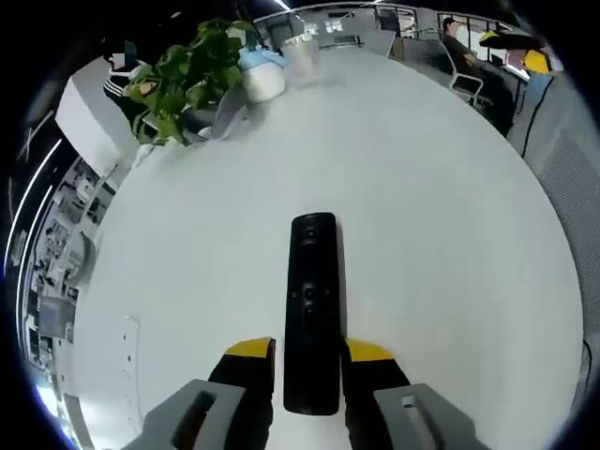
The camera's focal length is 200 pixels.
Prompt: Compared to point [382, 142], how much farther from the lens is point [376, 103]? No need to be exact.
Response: 6 centimetres

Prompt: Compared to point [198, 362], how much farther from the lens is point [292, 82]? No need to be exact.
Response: 23 centimetres

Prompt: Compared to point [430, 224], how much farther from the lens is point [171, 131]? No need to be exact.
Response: 15 centimetres

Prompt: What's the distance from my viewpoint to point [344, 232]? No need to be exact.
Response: 17 centimetres

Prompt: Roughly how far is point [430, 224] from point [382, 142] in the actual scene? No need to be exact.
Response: 13 centimetres

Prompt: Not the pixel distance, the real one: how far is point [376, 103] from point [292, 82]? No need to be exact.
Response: 23 centimetres

